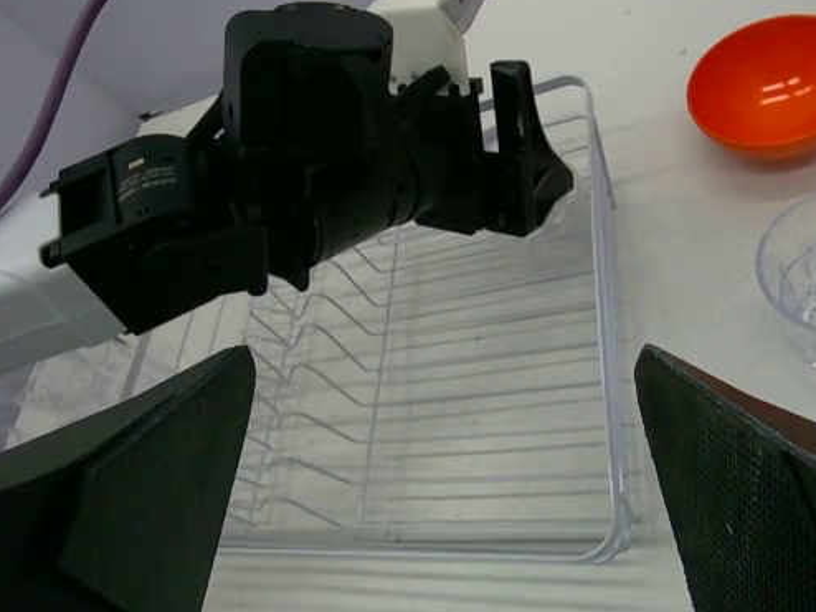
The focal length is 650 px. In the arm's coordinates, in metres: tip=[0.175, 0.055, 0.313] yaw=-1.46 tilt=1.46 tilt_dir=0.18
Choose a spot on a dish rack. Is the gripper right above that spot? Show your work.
Dish rack: pixel (438, 417)
Where the gripper would land: (709, 528)
Gap right in the picture ≈ -0.181 m
Gap up in the picture ≈ 0.095 m
Picture right, in the arm's axes = (cos(yaw), sin(yaw)) = (cos(-1.46), sin(-1.46)) = (0.111, -0.994)
Picture up, in the arm's axes = (-sin(yaw), cos(yaw)) = (0.994, 0.111)
Move = gap right × picture right + gap up × picture up = -0.181 × (0.111, -0.994) + 0.095 × (0.994, 0.111) = (0.074, 0.190) m
Target = tip + move = (0.175, 0.055) + (0.074, 0.190) = (0.249, 0.245) m
Length of the move = √(0.074² + 0.190²) = 0.204 m
Lined up (within 0.02 m)? 0.204 ≥ 0.02, so no
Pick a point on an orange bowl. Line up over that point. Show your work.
Orange bowl: pixel (775, 86)
Where the gripper would land: (709, 528)
Gap right in the picture ≈ 0.108 m
Gap up in the picture ≈ 0.284 m
Picture right, in the arm's axes = (cos(yaw), sin(yaw)) = (cos(-1.46), sin(-1.46)) = (0.111, -0.994)
Picture up, in the arm's axes = (-sin(yaw), cos(yaw)) = (0.994, 0.111)
Move = gap right × picture right + gap up × picture up = 0.108 × (0.111, -0.994) + 0.284 × (0.994, 0.111) = (0.294, -0.076) m
Target = tip + move = (0.175, 0.055) + (0.294, -0.076) = (0.469, -0.021) m
Length of the move = √(0.294² + (-0.076)²) = 0.304 m
Lined up before moving (within 0.02 m)? 0.304 ≥ 0.02, so no
